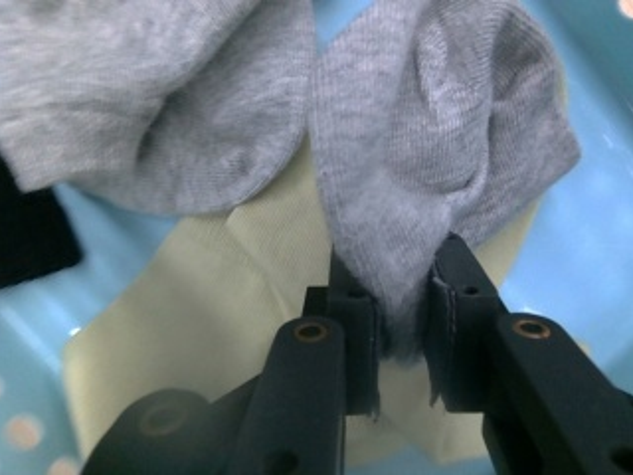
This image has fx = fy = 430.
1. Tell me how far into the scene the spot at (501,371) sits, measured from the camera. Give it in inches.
2.5 in.
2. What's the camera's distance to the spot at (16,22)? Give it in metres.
0.119 m from the camera.
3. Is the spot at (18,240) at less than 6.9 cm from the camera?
Nope
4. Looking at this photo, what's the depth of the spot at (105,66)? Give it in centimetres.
About 10.4 cm.
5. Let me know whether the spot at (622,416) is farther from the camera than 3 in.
Nope
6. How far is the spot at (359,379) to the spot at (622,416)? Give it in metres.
About 0.042 m, straight-line.
